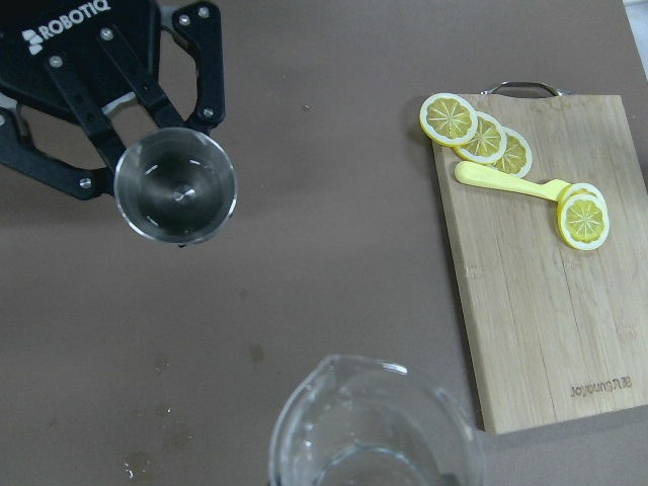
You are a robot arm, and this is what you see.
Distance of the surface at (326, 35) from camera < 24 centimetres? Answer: No
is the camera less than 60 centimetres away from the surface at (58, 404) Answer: Yes
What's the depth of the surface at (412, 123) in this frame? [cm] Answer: 48.1
